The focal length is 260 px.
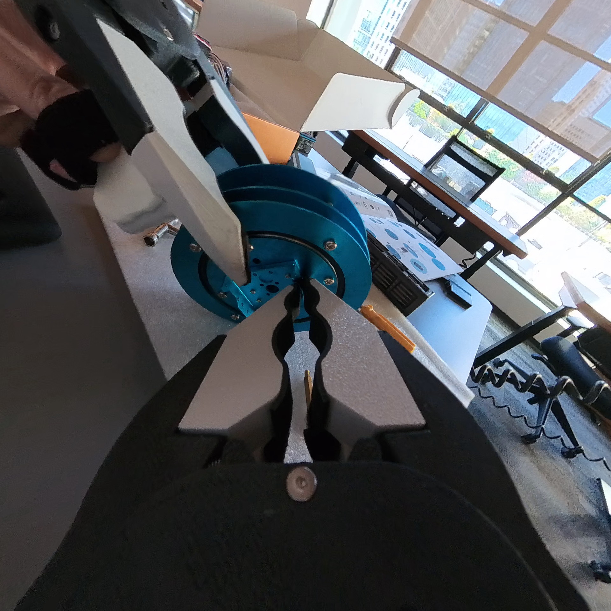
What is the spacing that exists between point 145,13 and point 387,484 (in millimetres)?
188

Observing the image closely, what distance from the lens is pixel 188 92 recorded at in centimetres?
15.1

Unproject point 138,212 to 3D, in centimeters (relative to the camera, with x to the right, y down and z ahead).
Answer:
(-7.5, -4.2, 11.4)

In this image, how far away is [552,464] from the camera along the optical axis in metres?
1.495

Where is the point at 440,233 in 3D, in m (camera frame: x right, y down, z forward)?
(0.988, -0.528, 1.870)

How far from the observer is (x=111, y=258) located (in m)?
0.190

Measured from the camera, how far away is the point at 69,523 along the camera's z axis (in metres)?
0.102

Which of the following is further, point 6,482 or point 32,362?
point 32,362

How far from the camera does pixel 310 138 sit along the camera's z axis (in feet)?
2.198

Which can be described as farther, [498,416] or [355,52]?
[498,416]

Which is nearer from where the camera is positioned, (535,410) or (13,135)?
(13,135)

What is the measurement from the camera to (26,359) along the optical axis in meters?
0.129

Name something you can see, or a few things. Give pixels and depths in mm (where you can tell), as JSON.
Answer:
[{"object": "open cardboard box", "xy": [281, 66], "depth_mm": 576}, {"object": "silver socket key", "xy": [162, 231]}]

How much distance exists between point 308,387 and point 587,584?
1.823m

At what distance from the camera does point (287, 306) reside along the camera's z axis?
0.113 meters

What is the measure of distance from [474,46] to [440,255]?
11.474 ft

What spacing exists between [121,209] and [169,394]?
0.093 meters

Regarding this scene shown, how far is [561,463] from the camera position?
154.3cm
